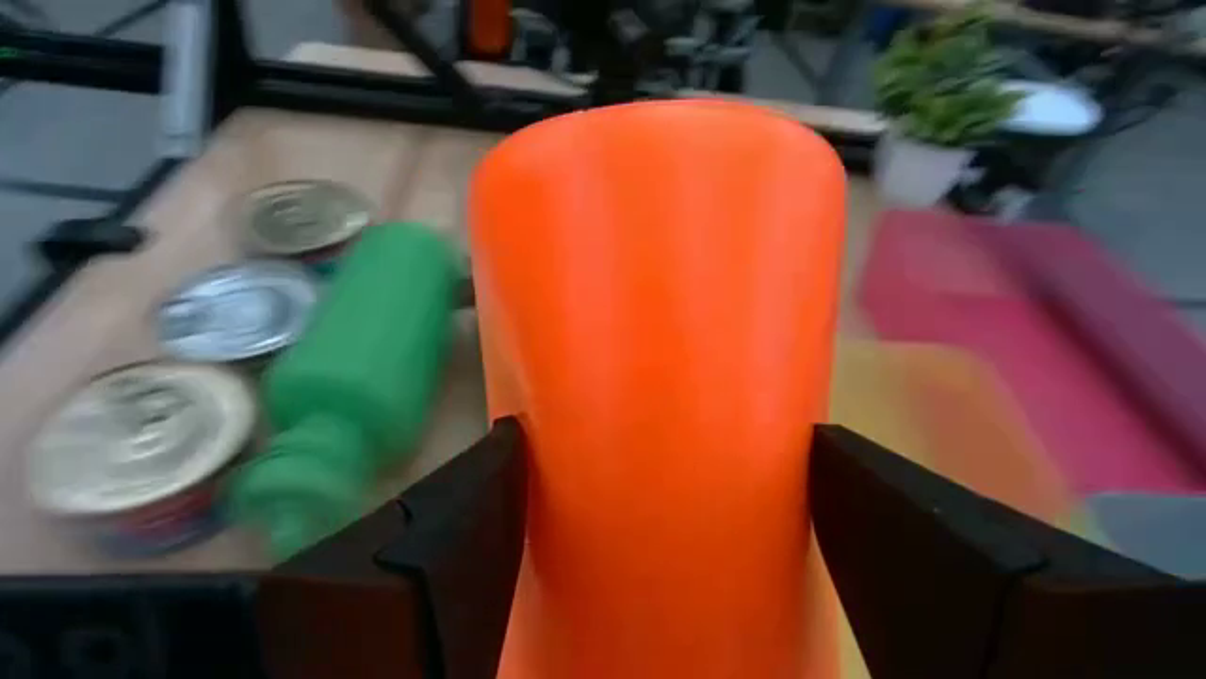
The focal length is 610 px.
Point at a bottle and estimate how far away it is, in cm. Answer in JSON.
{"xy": [660, 321], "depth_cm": 9.0}
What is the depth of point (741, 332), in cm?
9.1
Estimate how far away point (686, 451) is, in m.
0.09
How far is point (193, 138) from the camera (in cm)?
50.3
